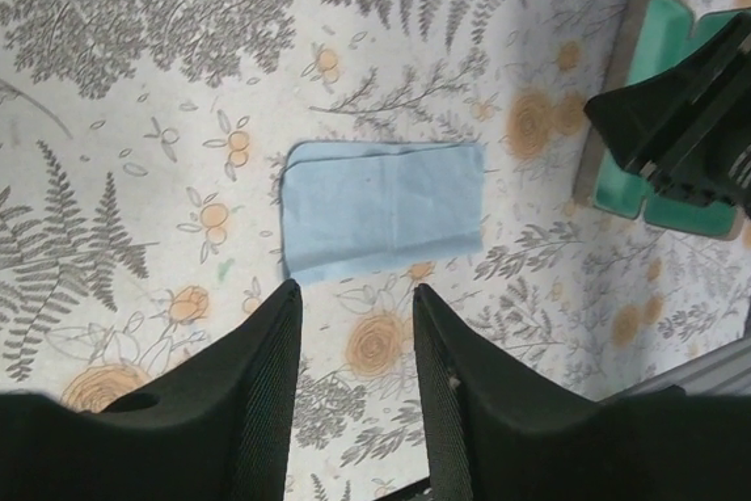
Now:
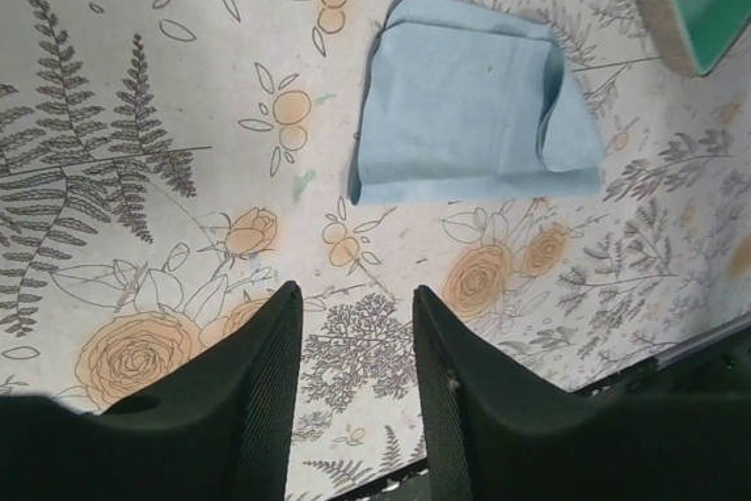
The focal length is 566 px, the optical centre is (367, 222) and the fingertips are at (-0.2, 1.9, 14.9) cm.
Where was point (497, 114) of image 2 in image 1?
[383, 208]
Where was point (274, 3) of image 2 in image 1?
[198, 149]
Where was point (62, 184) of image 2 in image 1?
[56, 269]
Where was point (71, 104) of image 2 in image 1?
[66, 217]
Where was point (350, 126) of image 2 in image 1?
[257, 227]
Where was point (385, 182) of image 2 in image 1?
[308, 267]
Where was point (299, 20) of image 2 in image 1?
[216, 159]
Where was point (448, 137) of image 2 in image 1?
[350, 230]
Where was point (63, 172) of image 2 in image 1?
[58, 261]
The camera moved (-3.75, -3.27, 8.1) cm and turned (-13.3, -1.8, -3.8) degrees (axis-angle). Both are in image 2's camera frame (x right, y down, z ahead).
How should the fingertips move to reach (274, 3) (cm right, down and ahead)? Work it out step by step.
In image 1: (198, 149)
Lens distortion: small
With the camera's turn undone = (198, 149) rotated by (13.3, 1.8, 3.8) degrees = (217, -1)
Parallax in x = 217 − 274 = -57 px
Pixels from centre = 217 − 367 = -150 px
Depth = (focal length × move right − pixels from centre × move ahead) ÷ parallax = (566 × (-3.75) − (-150) × 8.1) ÷ (-57) = (-2122.5 − (-1215)) ÷ (-57) = -907.5 ÷ (-57) = 15.9 cm
Right of the camera = (x − centre x) × depth ÷ focal length = (274 − 367) × 15.9 ÷ 566 = -2.6 cm
Down from the camera = (y − centre y) × depth ÷ focal length = (3 − 222) × 15.9 ÷ 566 = -6.2 cm
Offset = (right, down, depth) − fingertips = (-2.6, -6.2, 15.9) − (-0.2, 1.9, 14.9) = (-2.4, -8.1, 1.0) cm
If I closed now, would that point be between the fingertips? no
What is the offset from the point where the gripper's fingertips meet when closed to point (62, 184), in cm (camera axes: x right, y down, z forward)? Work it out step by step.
In image 1: (56, 269)
Lens distortion: small
With the camera's turn undone = (56, 269) rotated by (13.3, 1.8, 3.8) degrees = (77, 117)
Parallax in y = 117 − 184 = -67 px
Pixels from centre = 117 − 222 = -105 px
Depth = (focal length × move down − pixels from centre × move ahead) ÷ parallax = (566 × (-3.27) − (-105) × 8.1) ÷ (-67) = (-1850.82 − (-850.5)) ÷ (-67) = -1000.32 ÷ (-67) = 14.9 cm
Right of the camera = (x − centre x) × depth ÷ focal length = (62 − 367) × 14.9 ÷ 566 = -8.0 cm
Down from the camera = (y − centre y) × depth ÷ focal length = (184 − 222) × 14.9 ÷ 566 = -1.0 cm
Offset = (right, down, depth) − fingertips = (-8.0, -1.0, 14.9) − (-0.2, 1.9, 14.9) = (-7.8, -2.9, 0.0) cm
If I closed now, would that point be between the fingertips? no
